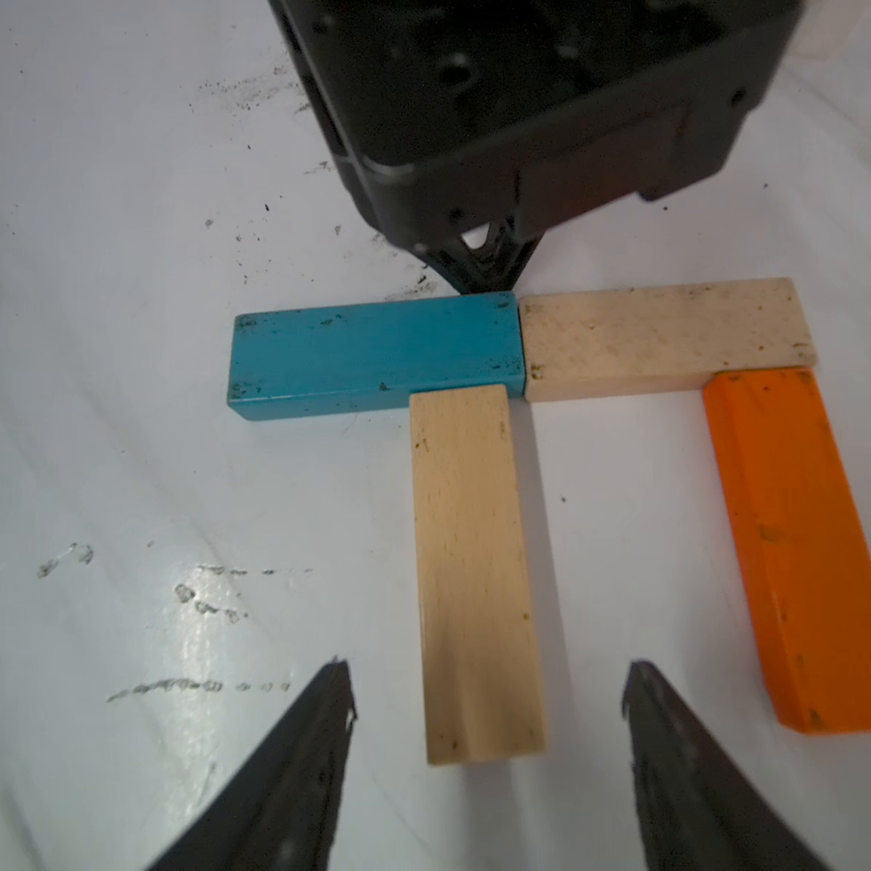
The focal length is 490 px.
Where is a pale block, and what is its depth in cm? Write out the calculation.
Position in the image: (477, 573)
Opposite edges: (417, 578), (528, 571)
Span in the image = √((528 − 417)² + (578 − 571)²) = 111 px
Actual span ≈ 2.9 cm
Distance from the camera = focal length × actual span ÷ span in the image = 490 × 2.9 ÷ 111 = 12.8 cm
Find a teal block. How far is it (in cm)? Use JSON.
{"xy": [371, 355], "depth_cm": 14.8}
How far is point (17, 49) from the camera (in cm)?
21.7
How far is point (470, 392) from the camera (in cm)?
14.5
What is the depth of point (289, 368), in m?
0.15
